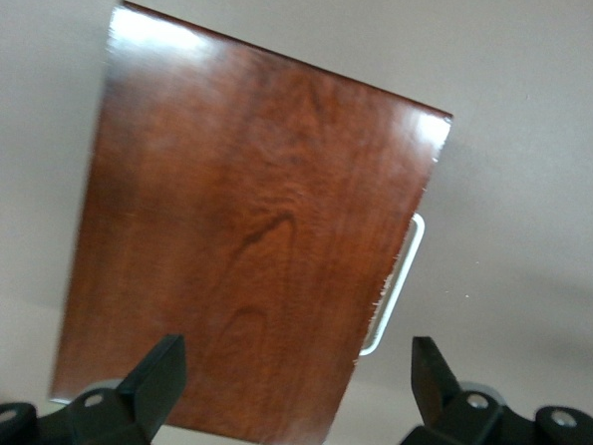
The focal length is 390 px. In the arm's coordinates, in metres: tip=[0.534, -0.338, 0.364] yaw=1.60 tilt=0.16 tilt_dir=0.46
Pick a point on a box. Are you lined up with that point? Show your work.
Box: pixel (249, 245)
Where the gripper would land: (296, 242)
Gap right in the picture ≈ -0.039 m
Gap up in the picture ≈ -0.002 m
Picture right, in the arm's axes = (cos(yaw), sin(yaw)) = (cos(1.60), sin(1.60)) = (-0.029, 1.000)
Picture up, in the arm's axes = (-sin(yaw), cos(yaw)) = (-1.000, -0.029)
Move = gap right * picture right + gap up * picture up = -0.039 * (-0.029, 1.000) + (-0.002) * (-1.000, -0.029) = (0.003, -0.039) m
New position = tip + move = (0.534, -0.338) + (0.003, -0.039) = (0.537, -0.377) m
Length of the move = sqrt(0.003^2 + (-0.039)^2) = 0.039 m
Lined up (within 0.02 m)? 0.039 >= 0.02, so no
